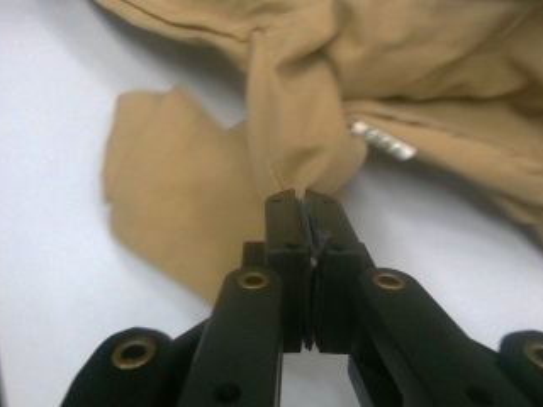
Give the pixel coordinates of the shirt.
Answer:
(447, 94)

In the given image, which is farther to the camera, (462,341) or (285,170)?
(285,170)

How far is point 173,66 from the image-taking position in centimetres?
22.7

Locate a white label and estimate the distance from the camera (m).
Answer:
[384, 141], 0.150 m

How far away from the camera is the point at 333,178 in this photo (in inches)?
5.49

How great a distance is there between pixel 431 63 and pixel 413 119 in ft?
0.076

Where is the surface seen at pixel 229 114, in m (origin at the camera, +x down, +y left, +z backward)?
(-0.051, 0.024, -0.210)

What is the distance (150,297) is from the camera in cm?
15.4

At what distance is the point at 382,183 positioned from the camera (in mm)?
192

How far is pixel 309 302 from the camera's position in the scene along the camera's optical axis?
8.3 cm

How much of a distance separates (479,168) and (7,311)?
7.91 inches

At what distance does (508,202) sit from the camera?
0.552ft

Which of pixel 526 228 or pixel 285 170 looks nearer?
pixel 285 170

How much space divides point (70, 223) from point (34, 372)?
0.064 m

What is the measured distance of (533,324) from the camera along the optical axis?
0.159 m

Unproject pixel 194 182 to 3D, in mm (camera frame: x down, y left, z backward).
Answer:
(-10, 37, -175)

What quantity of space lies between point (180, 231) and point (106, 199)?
43 millimetres

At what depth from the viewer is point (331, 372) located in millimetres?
144

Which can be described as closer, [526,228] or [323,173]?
[323,173]
